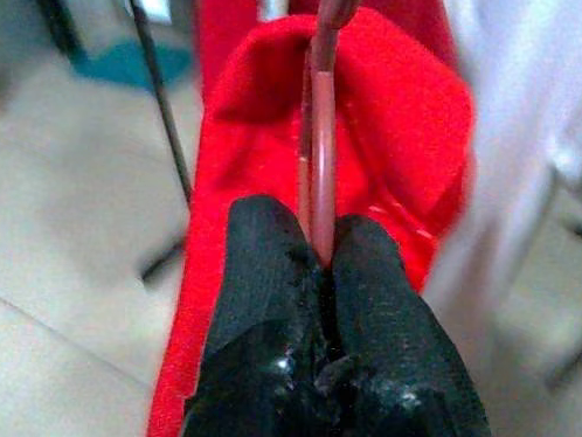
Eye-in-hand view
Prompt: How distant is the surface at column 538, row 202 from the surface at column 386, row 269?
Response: I get 0.463 m.

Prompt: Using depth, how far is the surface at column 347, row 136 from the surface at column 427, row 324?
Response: That's roughly 0.078 m.

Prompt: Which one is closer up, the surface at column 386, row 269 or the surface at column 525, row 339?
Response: The surface at column 386, row 269, I think.

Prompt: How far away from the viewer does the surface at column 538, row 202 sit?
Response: Close to 0.476 m.

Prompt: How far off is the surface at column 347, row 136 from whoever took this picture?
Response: I'd estimate 0.135 m.

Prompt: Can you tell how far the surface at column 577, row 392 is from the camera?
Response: Depth: 0.877 m.

